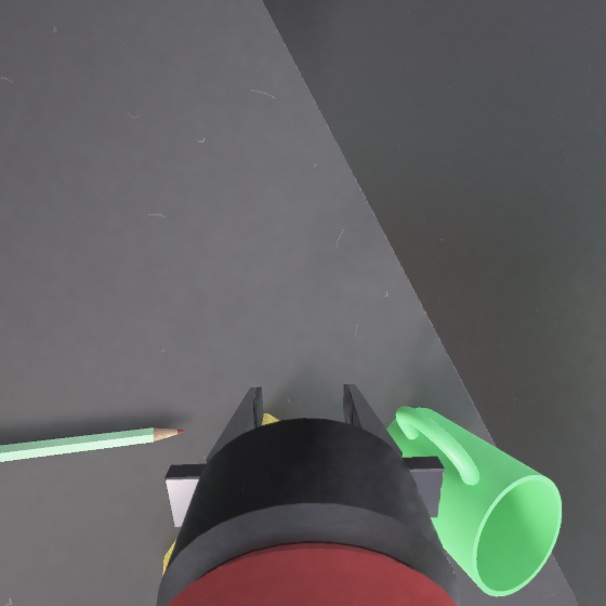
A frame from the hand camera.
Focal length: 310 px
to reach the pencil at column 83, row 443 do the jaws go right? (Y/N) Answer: N
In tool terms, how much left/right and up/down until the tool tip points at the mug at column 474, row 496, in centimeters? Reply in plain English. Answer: The move is 9.5 centimeters to the right and 6.2 centimeters down.
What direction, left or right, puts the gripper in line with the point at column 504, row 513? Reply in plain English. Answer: Going by the photo, right.
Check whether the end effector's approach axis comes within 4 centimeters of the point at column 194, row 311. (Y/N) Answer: N
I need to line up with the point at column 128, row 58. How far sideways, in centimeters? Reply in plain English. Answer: Probably 9.0 centimeters to the left.
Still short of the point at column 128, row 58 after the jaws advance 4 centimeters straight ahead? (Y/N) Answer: Y
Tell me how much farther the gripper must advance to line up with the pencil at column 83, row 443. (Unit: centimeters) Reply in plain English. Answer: About 0.6 centimeters along the axis.
